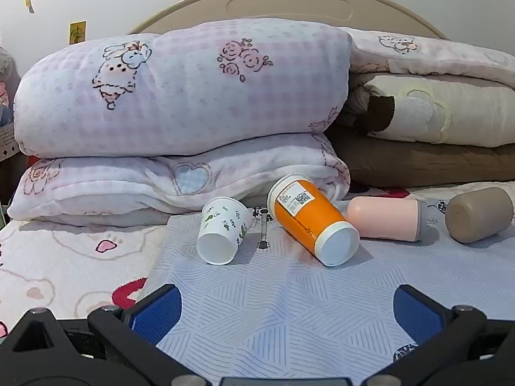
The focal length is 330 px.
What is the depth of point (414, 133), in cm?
65.4
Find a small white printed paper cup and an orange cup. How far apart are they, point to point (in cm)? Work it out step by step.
Small white printed paper cup: at (226, 219), depth ≈ 43.2 cm
Orange cup: at (298, 205), depth ≈ 44.1 cm
Offset in the image plane ≈ 9.6 cm
Depth offset = 44.1 - 43.2 = 0.9 cm
Straight-line distance = √(offset in the image plane² + depth offset²) = √(9.6² + 0.9²) = 9.6 cm
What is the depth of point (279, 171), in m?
0.54
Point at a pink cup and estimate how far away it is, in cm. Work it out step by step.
Pixel: (394, 219)
Opposite edges: (382, 238), (386, 197)
Apparent span = √((386 - 382)² + (238 - 197)²) = 41 px
Actual span ≈ 5.9 cm
Depth = focal length · actual span / apparent span = 330 · 5.9 / 41 = 47.5 cm
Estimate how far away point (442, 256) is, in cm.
42.3
